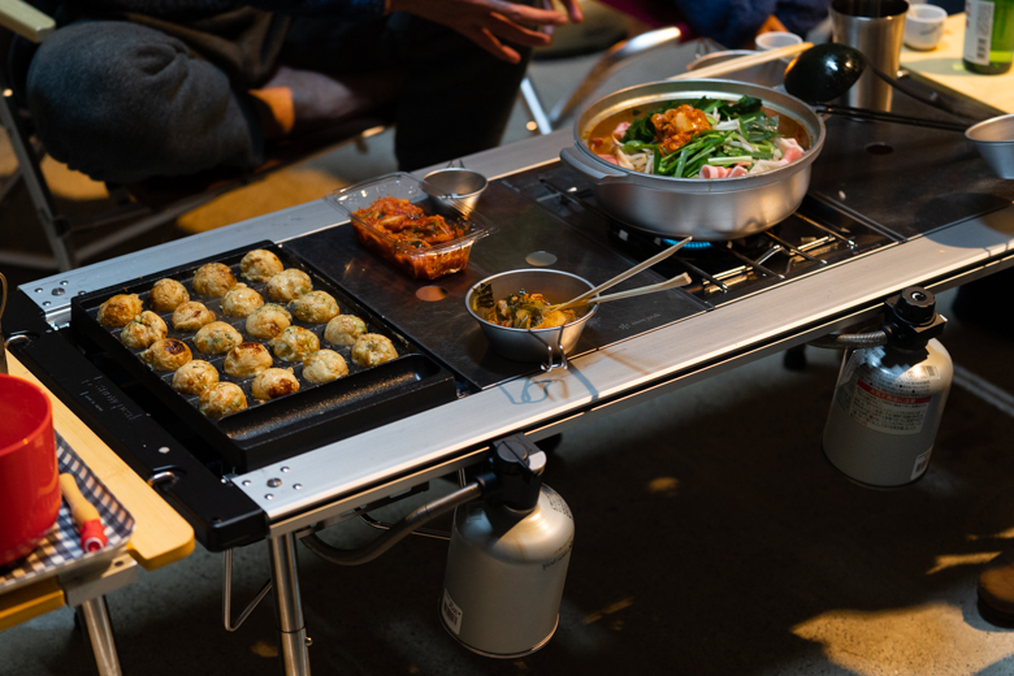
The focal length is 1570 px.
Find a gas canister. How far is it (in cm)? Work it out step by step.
Position in the image: (891, 397)
Endpoints: (865, 482), (924, 290)
Size in pixels = √((924 − 865)² + (482 − 290)²) = 201 px
True size ≈ 20.0 cm
Depth = focal length × true size ÷ size in pixels = 1570 × 20.0 ÷ 201 = 156.2 cm
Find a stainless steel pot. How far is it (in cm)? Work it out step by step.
Position in the image: (696, 194)
Endpoints: (560, 157), (807, 176)
Size in pixels = √((807 − 560)² + (176 − 157)²) = 248 px
True size ≈ 24.8 cm
Depth = focal length × true size ÷ size in pixels = 1570 × 24.8 ÷ 248 = 157.0 cm
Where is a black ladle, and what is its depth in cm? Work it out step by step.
Position in the image: (843, 74)
Endpoints: (789, 64), (975, 118)
Size in pixels = √((975 − 789)² + (118 − 64)²) = 194 px
True size ≈ 21.5 cm
Depth = focal length × true size ÷ size in pixels = 1570 × 21.5 ÷ 194 = 174.0 cm
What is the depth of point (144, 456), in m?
1.342
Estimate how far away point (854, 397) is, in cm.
157.9
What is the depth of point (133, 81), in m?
1.988
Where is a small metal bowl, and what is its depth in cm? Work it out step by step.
Position in the image: (536, 338)
Endpoints: (469, 313), (593, 315)
Size in pixels = √((593 − 469)² + (315 − 313)²) = 124 px
True size ≈ 11.4 cm
Depth = focal length × true size ÷ size in pixels = 1570 × 11.4 ÷ 124 = 144.3 cm
